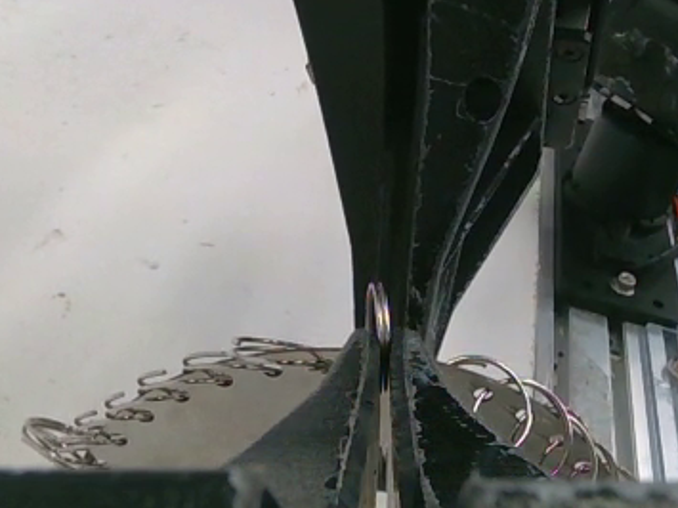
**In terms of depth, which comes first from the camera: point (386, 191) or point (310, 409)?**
point (310, 409)

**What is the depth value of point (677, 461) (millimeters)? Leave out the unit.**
324

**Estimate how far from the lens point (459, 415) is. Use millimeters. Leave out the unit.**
98

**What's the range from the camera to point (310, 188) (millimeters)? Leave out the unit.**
425

